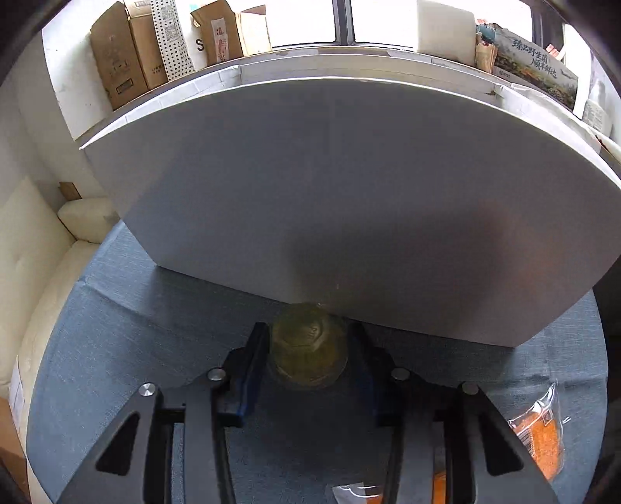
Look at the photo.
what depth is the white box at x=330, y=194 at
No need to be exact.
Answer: 7 centimeters
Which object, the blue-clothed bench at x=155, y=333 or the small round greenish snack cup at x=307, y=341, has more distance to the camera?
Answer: The blue-clothed bench
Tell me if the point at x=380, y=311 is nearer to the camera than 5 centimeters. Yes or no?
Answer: No
